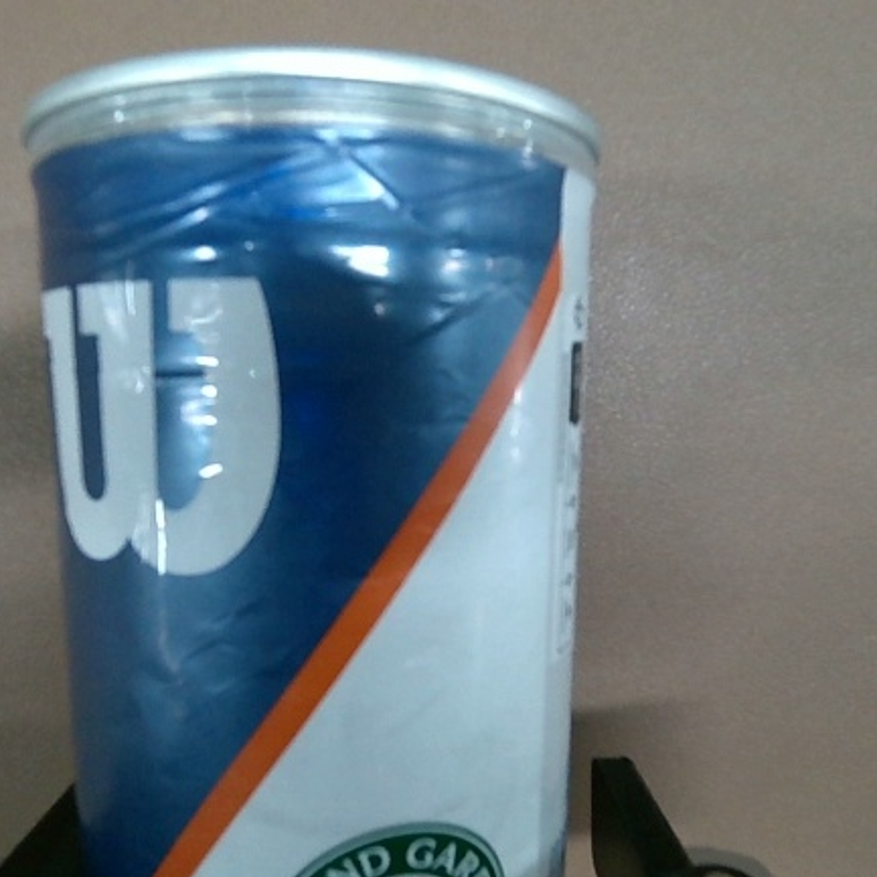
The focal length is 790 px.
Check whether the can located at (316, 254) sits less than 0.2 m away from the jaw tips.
Yep.
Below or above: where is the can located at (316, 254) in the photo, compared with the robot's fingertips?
Above.
